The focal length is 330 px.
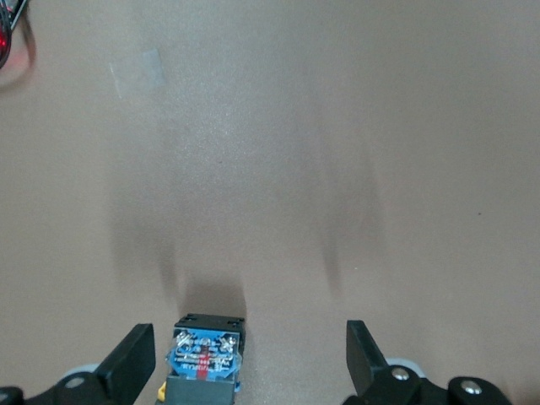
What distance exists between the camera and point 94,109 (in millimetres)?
193

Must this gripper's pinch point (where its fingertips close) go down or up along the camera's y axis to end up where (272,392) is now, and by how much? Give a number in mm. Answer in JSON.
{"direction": "down", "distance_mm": 42}

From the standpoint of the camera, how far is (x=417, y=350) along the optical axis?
186 millimetres

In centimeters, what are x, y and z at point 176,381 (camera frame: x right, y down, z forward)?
(-4.7, 8.6, 15.9)

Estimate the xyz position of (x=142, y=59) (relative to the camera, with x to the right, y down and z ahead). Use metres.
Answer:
(-0.079, -0.089, 0.196)

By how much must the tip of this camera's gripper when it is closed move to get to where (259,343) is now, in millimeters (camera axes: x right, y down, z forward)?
(3, 16, 20)

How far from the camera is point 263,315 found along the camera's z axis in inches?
7.30

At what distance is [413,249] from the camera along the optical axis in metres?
0.191

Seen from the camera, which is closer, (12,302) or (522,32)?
(12,302)

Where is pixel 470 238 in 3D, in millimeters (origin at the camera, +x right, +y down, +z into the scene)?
(117, 19, 192)

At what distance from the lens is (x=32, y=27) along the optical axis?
195 mm

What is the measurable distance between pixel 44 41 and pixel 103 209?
10.9cm

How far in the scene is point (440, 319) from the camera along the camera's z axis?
7.39 inches

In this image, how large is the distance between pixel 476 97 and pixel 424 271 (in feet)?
0.366

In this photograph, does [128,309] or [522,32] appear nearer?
[128,309]

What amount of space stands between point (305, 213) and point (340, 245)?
0.090 ft

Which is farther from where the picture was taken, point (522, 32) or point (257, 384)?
point (522, 32)

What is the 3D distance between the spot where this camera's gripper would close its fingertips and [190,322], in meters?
0.032

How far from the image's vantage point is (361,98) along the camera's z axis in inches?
7.79

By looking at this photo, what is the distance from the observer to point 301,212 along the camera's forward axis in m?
0.191

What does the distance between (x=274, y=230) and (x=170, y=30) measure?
137mm

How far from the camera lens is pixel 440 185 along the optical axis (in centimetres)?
19.4

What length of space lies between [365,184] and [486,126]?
84 mm

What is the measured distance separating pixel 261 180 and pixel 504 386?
18.1cm

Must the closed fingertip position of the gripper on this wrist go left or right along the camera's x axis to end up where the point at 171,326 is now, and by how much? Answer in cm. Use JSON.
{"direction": "left", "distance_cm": 4.7}
